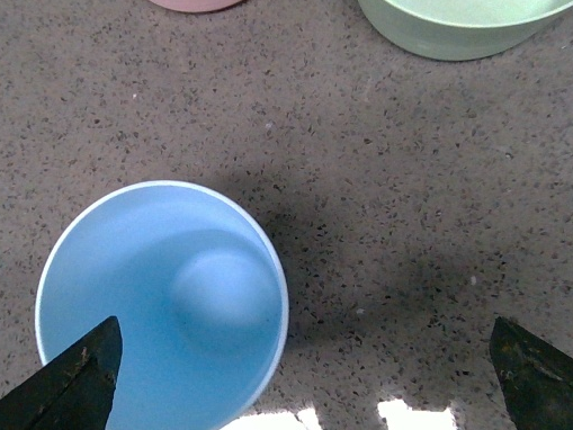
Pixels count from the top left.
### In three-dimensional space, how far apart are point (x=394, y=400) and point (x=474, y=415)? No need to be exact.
about 30 mm

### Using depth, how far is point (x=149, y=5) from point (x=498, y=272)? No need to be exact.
about 208 mm

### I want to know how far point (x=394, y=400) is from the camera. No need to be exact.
about 178 mm

